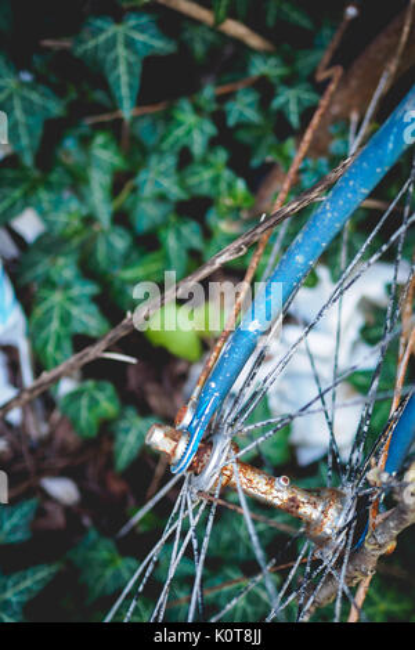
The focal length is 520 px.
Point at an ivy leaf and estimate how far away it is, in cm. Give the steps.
Pixel: (122, 53)
Opposite edges: (119, 22), (126, 119)
Apparent size = sqrt((126 - 119)^2 + (119 - 22)^2) = 97 px
True size: about 7.0 cm
Depth = focal length * true size / apparent size = 520 * 7.0 / 97 = 37.5 cm
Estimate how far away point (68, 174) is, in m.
0.445
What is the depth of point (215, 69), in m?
0.452
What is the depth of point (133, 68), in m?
0.376
